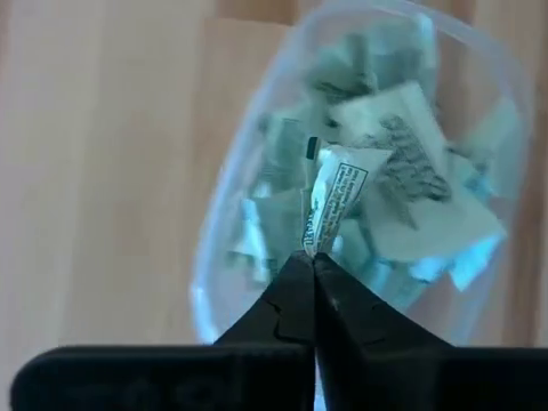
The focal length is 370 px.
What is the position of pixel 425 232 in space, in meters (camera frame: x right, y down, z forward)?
(0.043, 0.008, 0.104)

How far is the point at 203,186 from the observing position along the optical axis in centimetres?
17.2

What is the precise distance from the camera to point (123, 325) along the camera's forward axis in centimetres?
16.7

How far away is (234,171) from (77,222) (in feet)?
0.247

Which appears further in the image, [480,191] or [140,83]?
[140,83]

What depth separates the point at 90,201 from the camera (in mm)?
170

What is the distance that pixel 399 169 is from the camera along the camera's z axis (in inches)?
4.40

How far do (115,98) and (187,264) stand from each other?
3.31 inches

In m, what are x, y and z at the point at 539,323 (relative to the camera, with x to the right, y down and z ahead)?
(0.127, 0.056, 0.172)

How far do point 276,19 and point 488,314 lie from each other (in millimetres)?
173

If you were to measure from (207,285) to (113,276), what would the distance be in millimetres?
43

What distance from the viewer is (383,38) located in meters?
0.127

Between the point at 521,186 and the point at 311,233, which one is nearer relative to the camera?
the point at 311,233

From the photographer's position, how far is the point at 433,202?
107 millimetres

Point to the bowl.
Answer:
(238, 183)

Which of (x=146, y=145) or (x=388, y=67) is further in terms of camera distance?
(x=146, y=145)

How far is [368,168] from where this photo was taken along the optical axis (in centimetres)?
10.4

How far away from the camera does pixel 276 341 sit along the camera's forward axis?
0.059 meters
